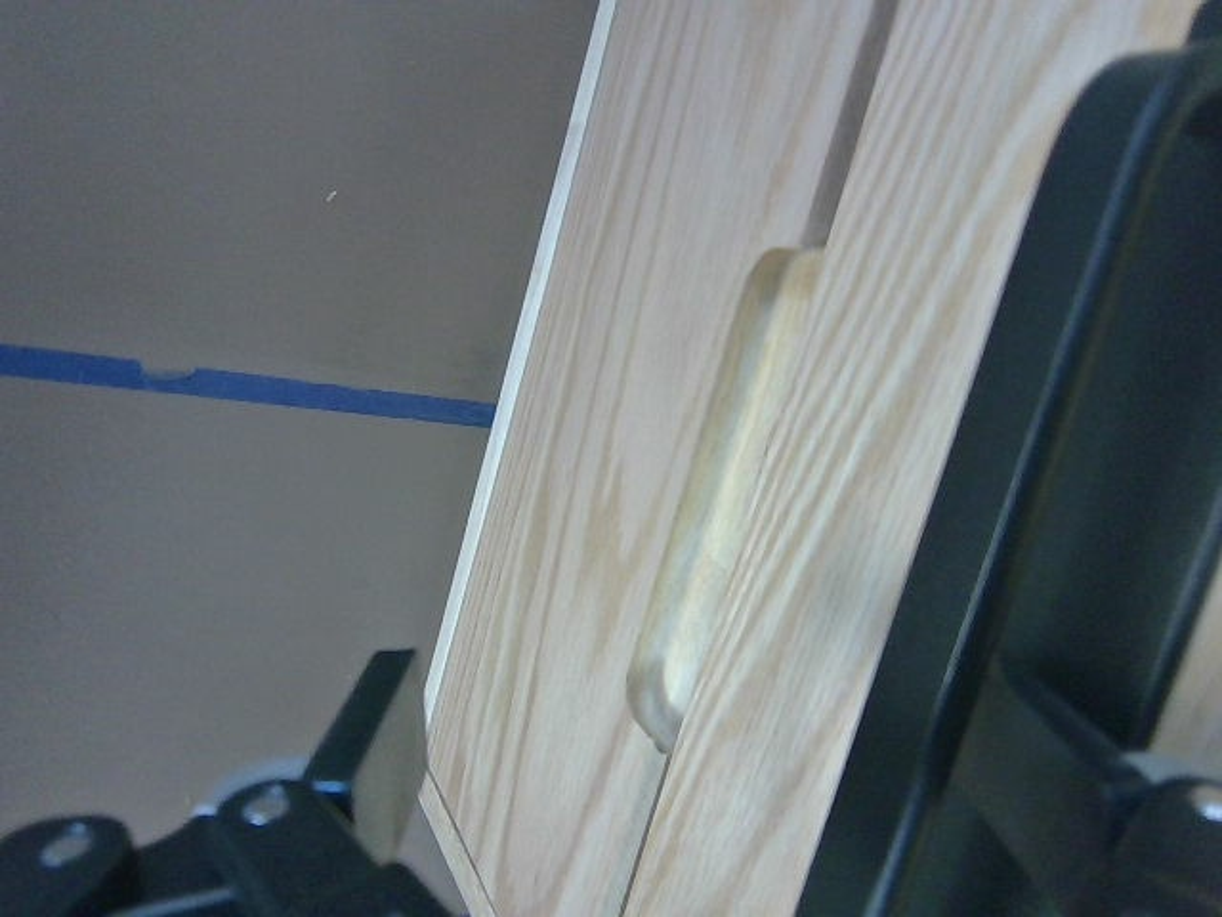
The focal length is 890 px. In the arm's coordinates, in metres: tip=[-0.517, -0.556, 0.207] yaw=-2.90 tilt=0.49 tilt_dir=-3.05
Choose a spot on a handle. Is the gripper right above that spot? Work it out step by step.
Handle: pixel (760, 344)
Where the gripper would land: (411, 428)
Gap right in the picture ≈ 0.050 m
Gap up in the picture ≈ 0.048 m
Picture right, in the arm's axes = (cos(yaw), sin(yaw)) = (cos(-2.90), sin(-2.90)) = (-0.971, -0.239)
Picture up, in the arm's axes = (-sin(yaw), cos(yaw)) = (0.239, -0.971)
Move = gap right × picture right + gap up × picture up = 0.050 × (-0.971, -0.239) + 0.048 × (0.239, -0.971) = (-0.037, -0.059) m
New position = tip + move = (-0.517, -0.556) + (-0.037, -0.059) = (-0.554, -0.615) m
Distance to move = √((-0.037)² + (-0.059)²) = 0.070 m
Lined up (within 0.02 m)? 0.070 ≥ 0.02, so no
